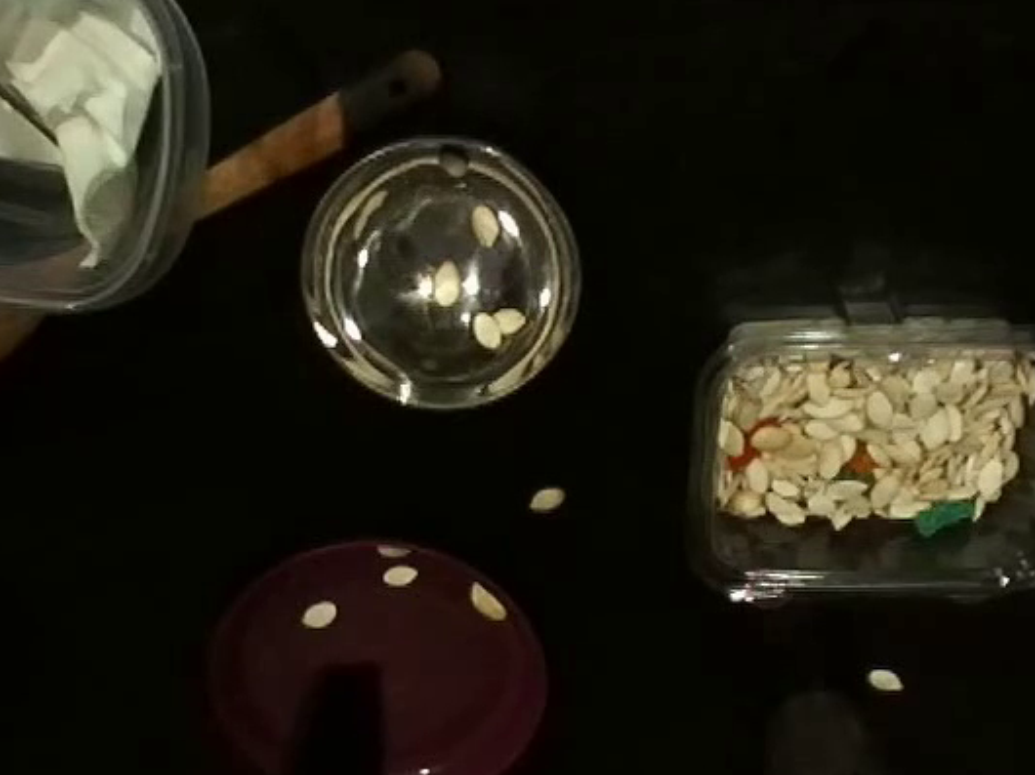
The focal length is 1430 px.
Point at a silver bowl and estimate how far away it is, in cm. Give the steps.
Pixel: (387, 297)
Edge pixels: (341, 176), (538, 373)
Size in the image = √((538 − 341)² + (373 − 176)²) = 279 px
True size ≈ 12.2 cm
Depth = focal length × true size / size in the image = 1430 × 12.2 / 279 = 62.5 cm
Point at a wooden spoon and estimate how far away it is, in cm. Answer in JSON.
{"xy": [280, 159], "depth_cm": 64.4}
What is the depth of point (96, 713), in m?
0.843
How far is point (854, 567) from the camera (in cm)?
72.1
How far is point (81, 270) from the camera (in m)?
0.611
